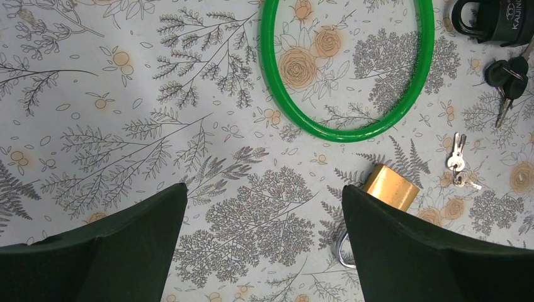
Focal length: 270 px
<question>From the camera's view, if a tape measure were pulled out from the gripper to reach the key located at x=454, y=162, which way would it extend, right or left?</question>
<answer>right</answer>
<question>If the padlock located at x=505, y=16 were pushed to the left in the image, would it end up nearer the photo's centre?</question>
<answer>yes</answer>
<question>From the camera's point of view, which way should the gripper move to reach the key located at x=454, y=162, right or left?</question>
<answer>right</answer>
